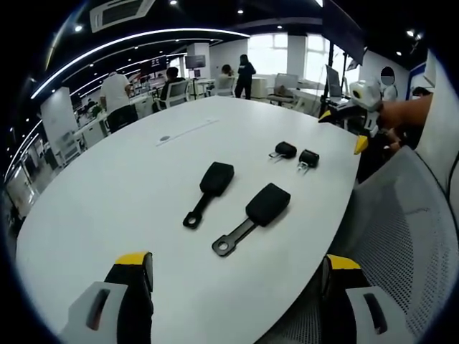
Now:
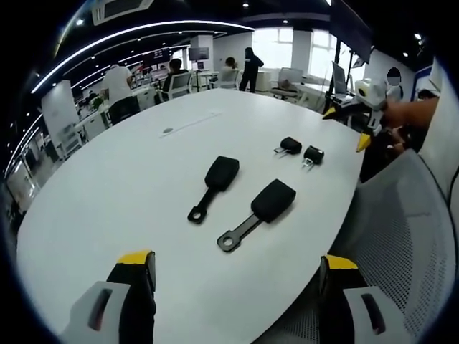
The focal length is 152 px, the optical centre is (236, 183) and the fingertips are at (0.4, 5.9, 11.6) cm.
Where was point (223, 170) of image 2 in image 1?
[218, 176]
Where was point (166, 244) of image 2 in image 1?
[162, 249]
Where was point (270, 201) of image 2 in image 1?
[265, 204]
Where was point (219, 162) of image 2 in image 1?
[213, 168]
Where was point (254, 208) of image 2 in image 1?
[249, 212]
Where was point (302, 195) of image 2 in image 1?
[297, 198]
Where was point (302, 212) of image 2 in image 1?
[297, 215]
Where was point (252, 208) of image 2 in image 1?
[247, 212]
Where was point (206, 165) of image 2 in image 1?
[202, 171]
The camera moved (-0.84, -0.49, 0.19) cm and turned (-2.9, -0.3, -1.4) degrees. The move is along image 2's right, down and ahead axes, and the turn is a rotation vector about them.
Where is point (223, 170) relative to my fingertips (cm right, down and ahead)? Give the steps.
Match in image 1: (218, 176)
Lens distortion: small
Without the rotation = (218, 176) rotated by (2.9, 0.3, 1.4) degrees = (219, 168)
Parallax in x = 219 − 223 = -4 px, too small to triangulate
Depth by eye ≈ 29.4 cm
Right of the camera = (x − centre x) × depth ÷ focal length = (223 − 236) × 29.4 ÷ 152 = -2.5 cm
Down from the camera = (y − centre y) × depth ÷ focal length = (170 − 183) × 29.4 ÷ 152 = -2.5 cm
Offset = (right, down, depth) − fingertips = (-2.5, -2.5, 29.4) − (0.4, 5.9, 11.6) = (-2.9, -8.4, 17.8) cm
If I closed now, would that point be between the fingertips? no
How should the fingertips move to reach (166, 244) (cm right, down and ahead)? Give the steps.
Match in image 1: (162, 249)
Lens distortion: too large to triangulate
Depth by eye ≈ 20.9 cm
Right of the camera ≈ -11.2 cm
Down from the camera ≈ 9.8 cm
Offset = (right, down, depth) − fingertips = (-11.2, 9.8, 20.9) − (0.4, 5.9, 11.6) = (-11.6, 3.9, 9.3) cm
If I closed now, would that point be between the fingertips? no
